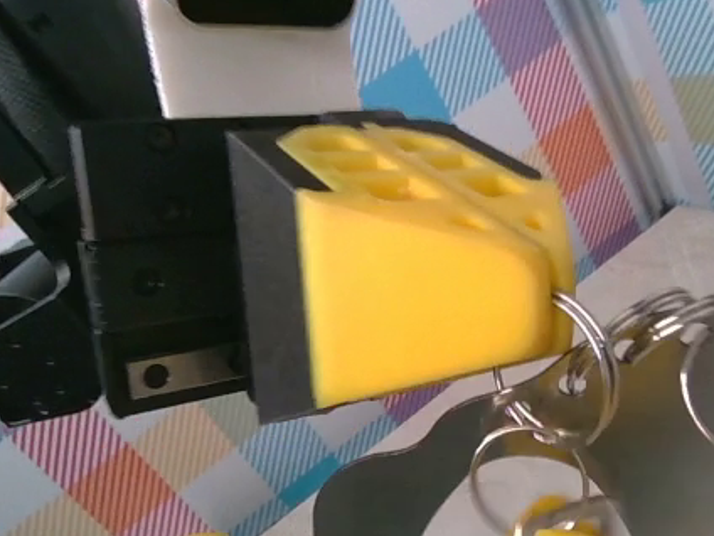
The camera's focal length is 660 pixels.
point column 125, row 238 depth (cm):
13.9
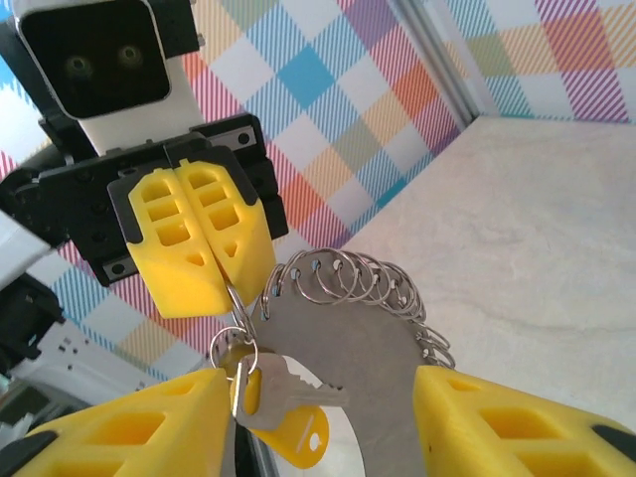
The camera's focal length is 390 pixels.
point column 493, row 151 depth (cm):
72.1
